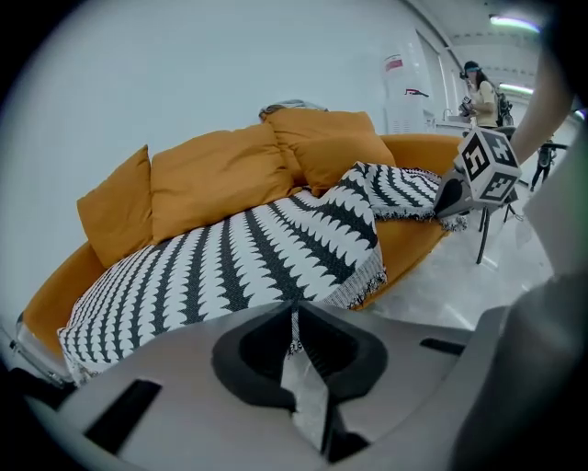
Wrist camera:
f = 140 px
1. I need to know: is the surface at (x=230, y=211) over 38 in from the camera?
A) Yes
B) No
B
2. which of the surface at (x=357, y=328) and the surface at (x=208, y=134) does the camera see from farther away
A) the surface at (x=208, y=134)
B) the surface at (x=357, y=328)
A
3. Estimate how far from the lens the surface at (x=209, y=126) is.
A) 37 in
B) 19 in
B
